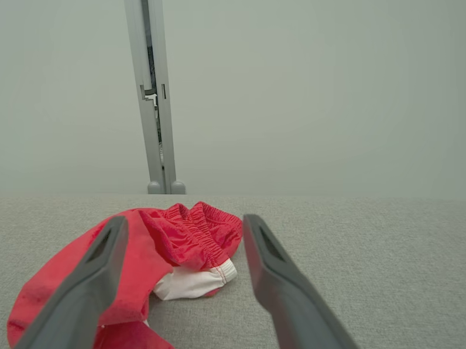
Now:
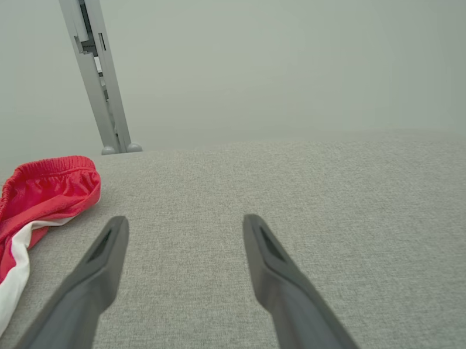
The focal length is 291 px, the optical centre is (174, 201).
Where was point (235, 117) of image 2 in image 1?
[277, 168]
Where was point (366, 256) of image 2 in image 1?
[408, 326]
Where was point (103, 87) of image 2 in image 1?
[158, 130]
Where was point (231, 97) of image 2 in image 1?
[275, 150]
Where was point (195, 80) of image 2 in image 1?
[243, 132]
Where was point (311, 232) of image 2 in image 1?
[357, 296]
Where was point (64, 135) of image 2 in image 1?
[116, 167]
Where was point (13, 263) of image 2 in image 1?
hidden
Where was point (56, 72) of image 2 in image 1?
[118, 113]
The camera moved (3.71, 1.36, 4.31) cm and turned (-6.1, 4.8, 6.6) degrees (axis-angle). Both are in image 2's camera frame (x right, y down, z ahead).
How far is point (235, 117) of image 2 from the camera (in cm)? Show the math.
Same point in image 1: (277, 168)
Lens distortion: small
Without the rotation = (277, 168) rotated by (6.1, -4.8, -6.6) degrees = (246, 127)
Parallax in x = 246 - 235 = 11 px
Pixels from centre = 246 - 174 = 72 px
Depth = (focal length * move right - pixels from centre * move ahead) / parallax = (291 * 3.71 - 72 * 4.31) / 11 = (1079.61 - 310.32) / 11 = 769.29 / 11 = 69.9 cm
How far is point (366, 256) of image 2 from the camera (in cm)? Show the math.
Same point in image 1: (408, 326)
Lens distortion: too large to triangulate
Depth ≈ 20.9 cm
